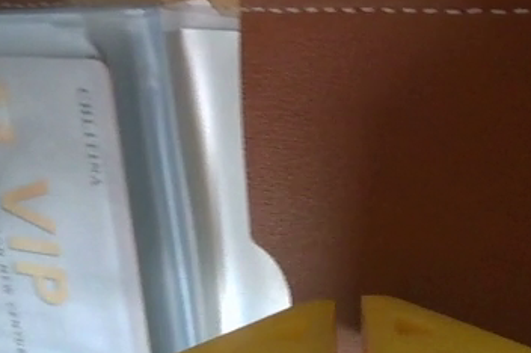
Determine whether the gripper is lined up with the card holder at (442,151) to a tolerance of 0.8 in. no
